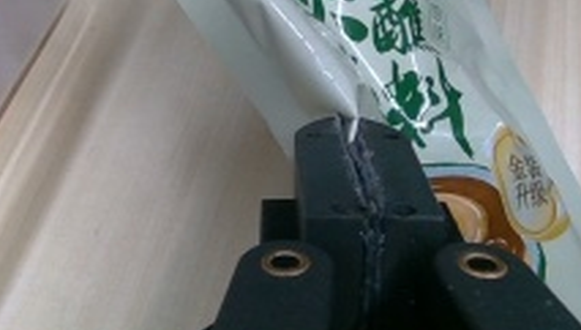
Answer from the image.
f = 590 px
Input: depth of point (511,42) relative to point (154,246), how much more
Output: ~47 millimetres
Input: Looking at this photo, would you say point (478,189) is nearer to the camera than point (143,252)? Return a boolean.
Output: True
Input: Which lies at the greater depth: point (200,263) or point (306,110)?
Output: Point (200,263)
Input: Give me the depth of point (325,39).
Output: ~125 millimetres
